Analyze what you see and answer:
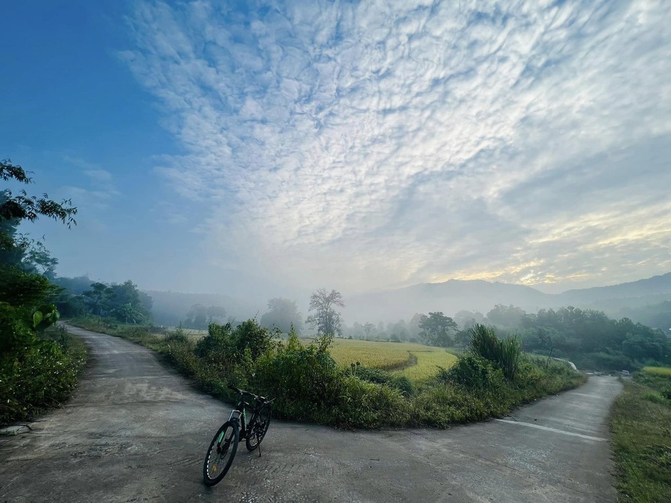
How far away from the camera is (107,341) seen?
22.9 metres

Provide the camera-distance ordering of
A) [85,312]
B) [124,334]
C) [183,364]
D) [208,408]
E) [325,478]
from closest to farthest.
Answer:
[325,478], [208,408], [183,364], [124,334], [85,312]

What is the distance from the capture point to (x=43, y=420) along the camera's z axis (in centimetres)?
596

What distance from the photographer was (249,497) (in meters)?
3.58

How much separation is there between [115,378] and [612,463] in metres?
15.1

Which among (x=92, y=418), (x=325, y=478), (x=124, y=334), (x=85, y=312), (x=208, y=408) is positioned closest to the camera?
(x=325, y=478)

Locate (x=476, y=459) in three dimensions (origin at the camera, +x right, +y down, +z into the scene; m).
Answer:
(2.85, 4.19, 5.57)

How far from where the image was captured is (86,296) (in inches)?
2120

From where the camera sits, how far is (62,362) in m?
8.89

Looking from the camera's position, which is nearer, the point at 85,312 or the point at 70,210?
the point at 70,210

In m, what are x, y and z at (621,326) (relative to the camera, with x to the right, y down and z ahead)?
(60.13, 15.76, 58.12)

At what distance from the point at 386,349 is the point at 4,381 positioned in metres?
31.4

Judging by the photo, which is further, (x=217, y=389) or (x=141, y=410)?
(x=217, y=389)

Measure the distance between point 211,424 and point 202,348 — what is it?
9.28 metres

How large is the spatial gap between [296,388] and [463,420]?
16.6ft

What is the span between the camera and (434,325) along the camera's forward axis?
6656cm

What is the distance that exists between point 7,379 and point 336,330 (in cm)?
6979

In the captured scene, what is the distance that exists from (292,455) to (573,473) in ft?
17.6

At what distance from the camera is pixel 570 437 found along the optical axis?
25.2 feet

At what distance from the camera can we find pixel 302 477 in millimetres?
4203

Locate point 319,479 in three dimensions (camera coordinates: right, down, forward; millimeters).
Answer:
(-239, 3457, 4176)

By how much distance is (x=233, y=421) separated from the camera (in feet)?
13.2

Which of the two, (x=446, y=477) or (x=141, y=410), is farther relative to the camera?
(x=141, y=410)
